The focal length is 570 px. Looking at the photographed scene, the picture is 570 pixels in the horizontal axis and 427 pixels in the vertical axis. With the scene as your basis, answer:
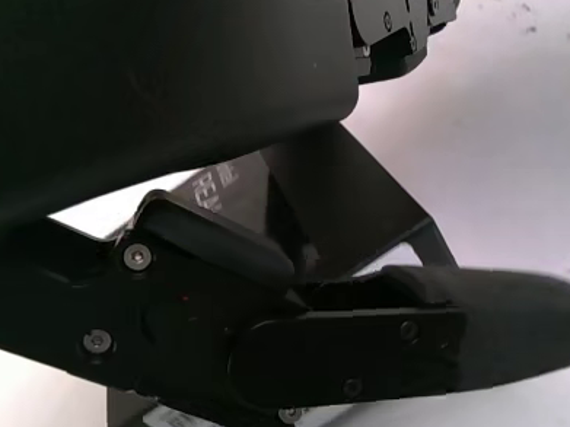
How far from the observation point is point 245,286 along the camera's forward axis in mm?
79

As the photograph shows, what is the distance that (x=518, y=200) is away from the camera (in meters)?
0.148

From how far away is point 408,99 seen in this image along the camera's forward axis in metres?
0.190

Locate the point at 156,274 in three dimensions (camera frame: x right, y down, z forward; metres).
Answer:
(-0.017, 0.008, 0.075)

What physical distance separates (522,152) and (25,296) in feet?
0.435

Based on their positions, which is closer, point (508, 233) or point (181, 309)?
point (181, 309)

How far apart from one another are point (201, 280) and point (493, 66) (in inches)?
5.49

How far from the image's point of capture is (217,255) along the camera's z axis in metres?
0.078

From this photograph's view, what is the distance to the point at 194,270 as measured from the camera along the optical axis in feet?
0.251

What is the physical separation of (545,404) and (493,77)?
0.103 metres

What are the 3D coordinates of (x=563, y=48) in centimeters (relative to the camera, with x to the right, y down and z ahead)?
(8.4, -5.0, 17.0)

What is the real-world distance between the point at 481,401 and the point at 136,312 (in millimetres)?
83

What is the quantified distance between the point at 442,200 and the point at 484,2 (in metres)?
0.082

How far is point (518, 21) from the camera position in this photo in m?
0.185

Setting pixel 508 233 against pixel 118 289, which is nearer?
pixel 118 289

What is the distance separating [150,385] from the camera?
7.8 cm

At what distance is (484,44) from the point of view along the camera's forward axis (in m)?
0.187

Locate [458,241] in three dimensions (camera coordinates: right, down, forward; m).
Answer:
(0.046, 0.007, 0.150)

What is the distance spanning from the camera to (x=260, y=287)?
8.0 cm
